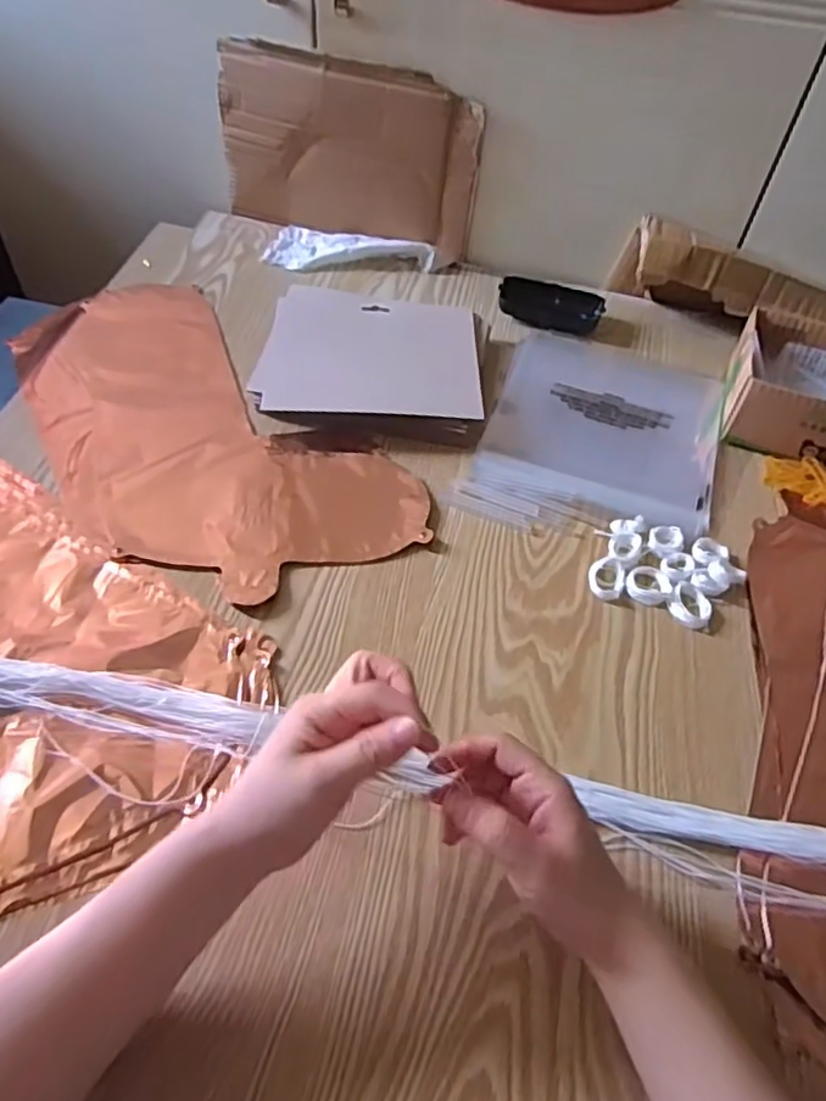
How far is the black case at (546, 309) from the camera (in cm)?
75.9
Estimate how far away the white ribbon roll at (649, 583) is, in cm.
55.8
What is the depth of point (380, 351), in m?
0.652
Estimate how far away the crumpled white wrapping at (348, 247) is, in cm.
79.7
